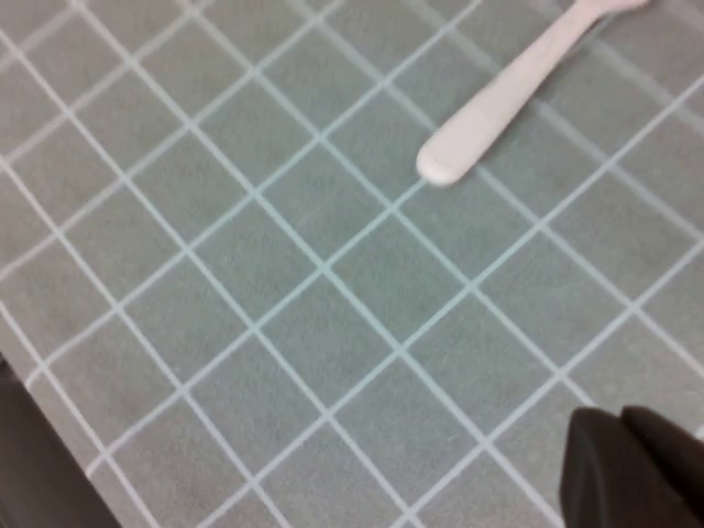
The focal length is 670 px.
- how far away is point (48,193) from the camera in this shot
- 31.2 centimeters.
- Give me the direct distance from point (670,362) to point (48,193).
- 27.8 centimeters.
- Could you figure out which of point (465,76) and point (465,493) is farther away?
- Point (465,76).
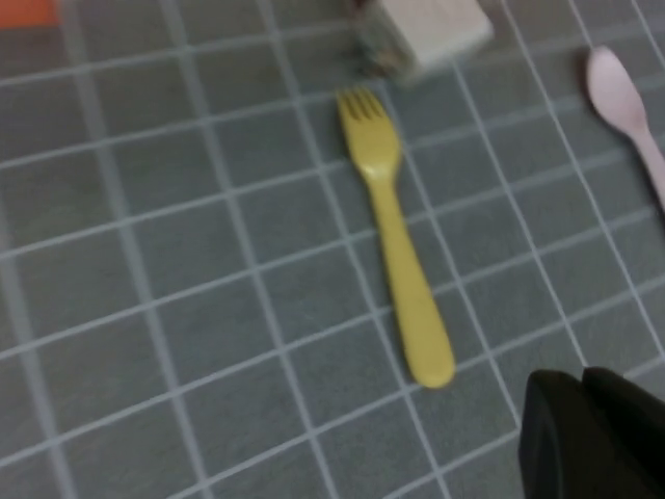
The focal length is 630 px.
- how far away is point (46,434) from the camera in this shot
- 25.5 centimeters.
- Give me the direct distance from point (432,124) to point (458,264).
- 8.2 centimeters.
